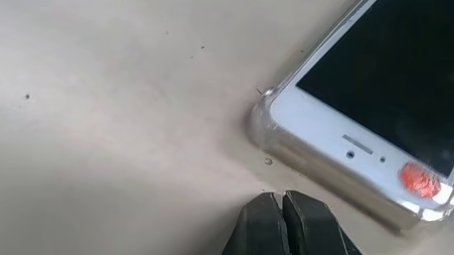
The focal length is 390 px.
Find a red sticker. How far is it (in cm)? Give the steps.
Location: (420, 182)
Edge pixels: (401, 170), (437, 192)
Size in the image = sqrt((437 - 401)**2 + (192 - 170)**2) = 42 px
Real size ~ 1.0 cm
Distance from the camera = focal length * real size / size in the image = 390 * 1.0 / 42 = 9.3 cm
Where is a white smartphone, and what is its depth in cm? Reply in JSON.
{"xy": [380, 116], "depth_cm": 11.1}
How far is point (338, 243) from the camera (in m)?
0.071
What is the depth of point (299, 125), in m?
0.104
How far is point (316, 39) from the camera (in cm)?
13.7
